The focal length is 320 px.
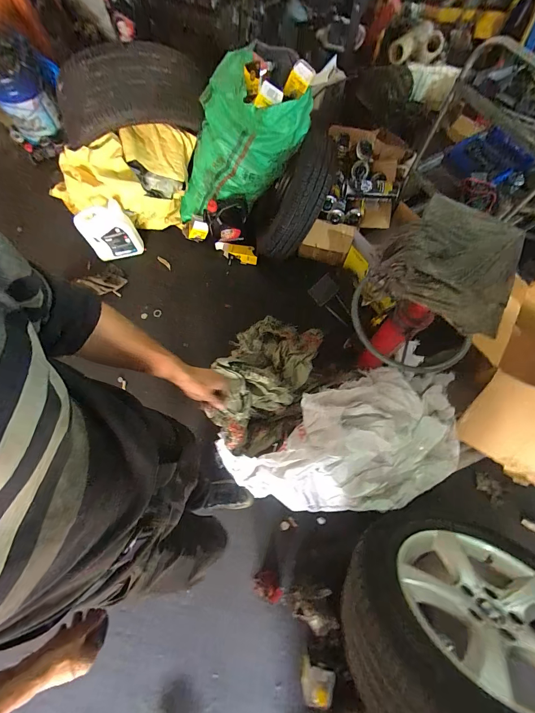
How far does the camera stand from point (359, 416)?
120.7 centimetres

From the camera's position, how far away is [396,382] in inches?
51.18

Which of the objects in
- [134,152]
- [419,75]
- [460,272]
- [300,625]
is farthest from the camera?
[419,75]

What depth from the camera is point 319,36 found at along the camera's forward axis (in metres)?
1.955

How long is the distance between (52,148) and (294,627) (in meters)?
2.650

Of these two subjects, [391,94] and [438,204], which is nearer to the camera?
[438,204]

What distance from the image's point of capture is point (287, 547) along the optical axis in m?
1.262

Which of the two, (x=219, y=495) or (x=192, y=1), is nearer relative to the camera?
(x=219, y=495)

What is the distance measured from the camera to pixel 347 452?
1079 millimetres

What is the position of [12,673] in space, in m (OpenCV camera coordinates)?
(-0.339, 0.421, 0.415)

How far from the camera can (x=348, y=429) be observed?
1.201 m

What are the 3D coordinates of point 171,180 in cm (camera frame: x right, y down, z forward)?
(-44.2, -80.7, 146.2)

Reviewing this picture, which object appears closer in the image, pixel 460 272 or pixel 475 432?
pixel 460 272

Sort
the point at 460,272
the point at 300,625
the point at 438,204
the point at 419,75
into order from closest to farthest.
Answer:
the point at 460,272, the point at 438,204, the point at 300,625, the point at 419,75

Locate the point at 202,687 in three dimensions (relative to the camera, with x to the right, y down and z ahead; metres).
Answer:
(-0.226, 1.153, 1.086)

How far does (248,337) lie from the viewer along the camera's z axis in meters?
1.426

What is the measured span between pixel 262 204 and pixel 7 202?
55.58 inches

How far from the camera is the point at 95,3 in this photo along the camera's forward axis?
6.069 ft

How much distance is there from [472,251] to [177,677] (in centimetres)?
165.9

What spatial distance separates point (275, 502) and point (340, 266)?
3.757 feet

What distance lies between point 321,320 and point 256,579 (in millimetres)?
1195

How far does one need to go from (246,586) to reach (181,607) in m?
0.254

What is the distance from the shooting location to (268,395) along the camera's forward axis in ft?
4.041
